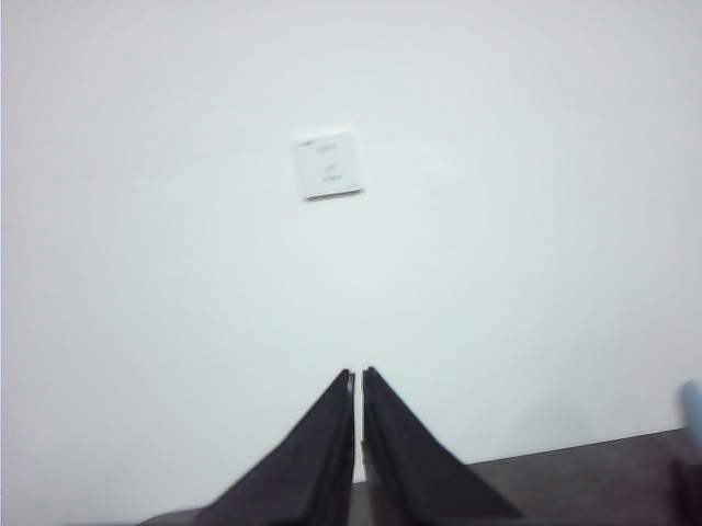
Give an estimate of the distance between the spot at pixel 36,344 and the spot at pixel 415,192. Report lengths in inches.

Straight line: 24.8 in.

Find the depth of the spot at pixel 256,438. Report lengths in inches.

Close to 31.6 in.

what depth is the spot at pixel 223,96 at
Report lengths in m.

Maybe 0.775 m.

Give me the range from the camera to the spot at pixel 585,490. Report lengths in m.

Roughly 0.727 m from the viewpoint.

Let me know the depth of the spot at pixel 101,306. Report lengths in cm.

77.5 cm.

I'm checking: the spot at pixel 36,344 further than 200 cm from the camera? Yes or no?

No

